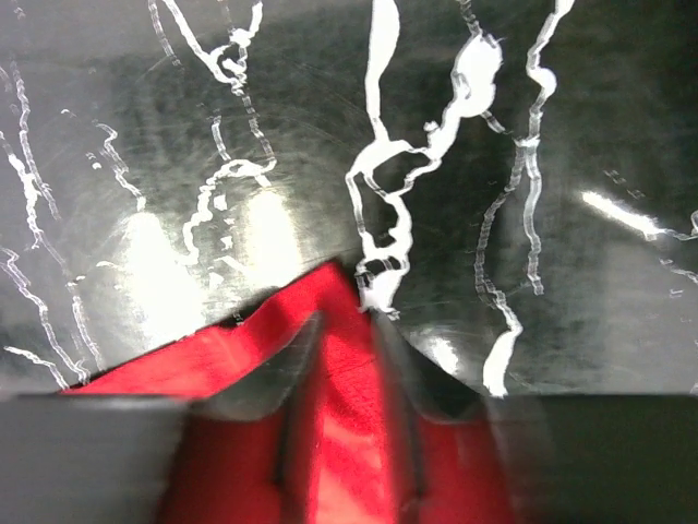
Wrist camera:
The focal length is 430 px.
Estimate how far from the lens the spot at pixel (405, 369) is. Measure in mm. Just the number.
93

Estimate how far from the lens the spot at pixel (50, 214) is. Measure in mm. Just the number.
156

Estimate how far from the lens the spot at pixel (300, 134) is. Measure in mm. Just the number.
132

Estimate how far from the lens the spot at pixel (151, 127) is. Measure in mm. Just the number.
138

Estimate how far from the lens the spot at pixel (603, 79) is. Measure in mm. Just the number.
115

Estimate how far from the lens the spot at pixel (334, 414) is. Measure in mm. Just the number.
163

